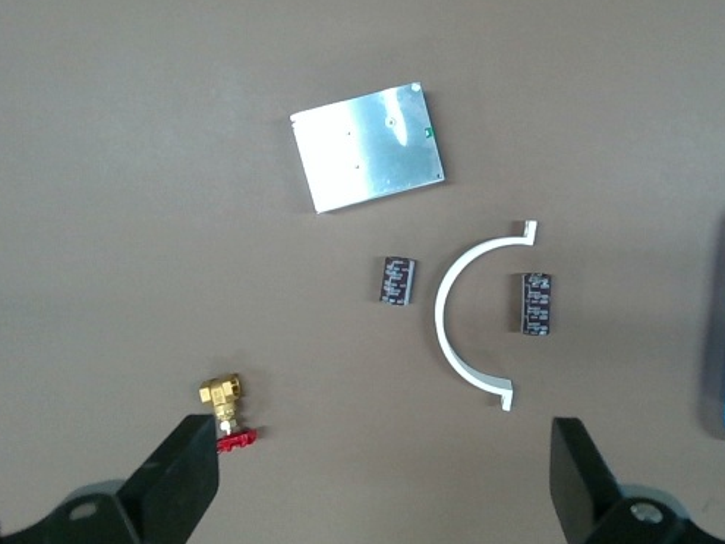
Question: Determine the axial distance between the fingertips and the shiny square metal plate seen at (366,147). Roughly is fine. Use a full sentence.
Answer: The remaining forward travel before the fingers are even with the shiny square metal plate seen at (366,147) is 40 centimeters.

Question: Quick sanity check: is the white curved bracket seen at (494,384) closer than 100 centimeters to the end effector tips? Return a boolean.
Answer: true

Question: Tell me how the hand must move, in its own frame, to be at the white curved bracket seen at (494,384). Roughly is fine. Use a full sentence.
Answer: The fingertips will meet the white curved bracket seen at (494,384) after a gripper-frame move of 9 centimeters to the right, 13 centimeters down and 42 centimeters forward.

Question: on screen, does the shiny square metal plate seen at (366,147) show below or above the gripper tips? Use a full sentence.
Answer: In the image, the shiny square metal plate seen at (366,147) is above the gripper tips.

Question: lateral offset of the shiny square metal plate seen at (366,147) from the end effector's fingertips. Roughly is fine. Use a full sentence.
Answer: Centering the tool tip on the shiny square metal plate seen at (366,147) calls for a sideways translation of 4 centimeters to the left.

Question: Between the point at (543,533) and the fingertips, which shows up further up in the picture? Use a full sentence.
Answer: In the picture, the fingertips appear further up.

